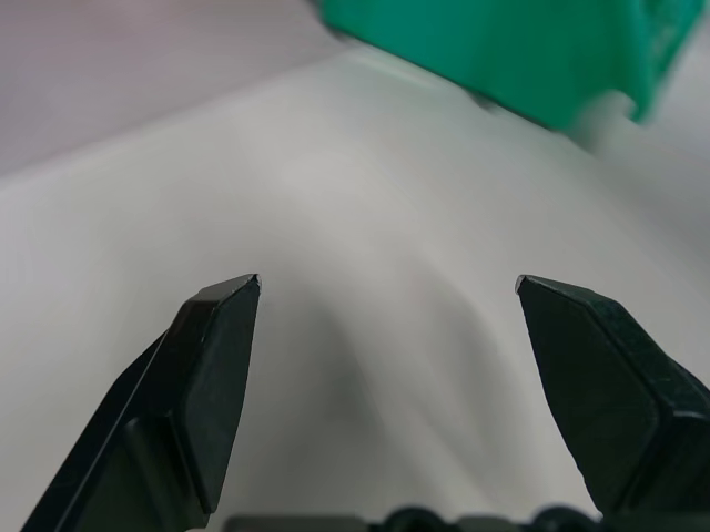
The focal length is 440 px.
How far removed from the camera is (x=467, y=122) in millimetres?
197

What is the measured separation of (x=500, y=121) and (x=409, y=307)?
0.110 m

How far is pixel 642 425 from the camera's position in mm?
63

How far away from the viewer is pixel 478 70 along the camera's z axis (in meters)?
0.198

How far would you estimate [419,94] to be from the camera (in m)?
0.207

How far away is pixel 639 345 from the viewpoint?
68 millimetres

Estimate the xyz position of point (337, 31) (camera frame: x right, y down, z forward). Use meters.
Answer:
(-0.009, -0.129, 0.237)

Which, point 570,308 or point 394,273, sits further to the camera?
point 394,273

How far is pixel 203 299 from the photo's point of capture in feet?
0.253

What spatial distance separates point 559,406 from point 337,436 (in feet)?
0.184

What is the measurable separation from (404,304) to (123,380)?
92 mm

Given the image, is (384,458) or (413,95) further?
(413,95)

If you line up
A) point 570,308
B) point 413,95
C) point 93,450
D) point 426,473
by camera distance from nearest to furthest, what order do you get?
point 93,450 → point 570,308 → point 426,473 → point 413,95

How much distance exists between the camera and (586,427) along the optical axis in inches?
2.94

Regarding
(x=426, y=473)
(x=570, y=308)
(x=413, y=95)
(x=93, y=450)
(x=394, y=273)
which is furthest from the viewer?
(x=413, y=95)

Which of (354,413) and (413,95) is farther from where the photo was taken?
(413,95)

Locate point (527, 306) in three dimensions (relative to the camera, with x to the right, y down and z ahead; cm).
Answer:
(4.1, 0.9, 10.3)

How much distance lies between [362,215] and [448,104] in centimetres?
8.2

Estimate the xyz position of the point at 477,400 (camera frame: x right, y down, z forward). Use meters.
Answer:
(0.034, 0.037, 0.122)

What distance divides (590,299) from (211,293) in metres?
0.070

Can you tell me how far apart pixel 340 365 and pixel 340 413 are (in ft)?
0.047

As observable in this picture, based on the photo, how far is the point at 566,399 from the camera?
82mm

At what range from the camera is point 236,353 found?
84 mm
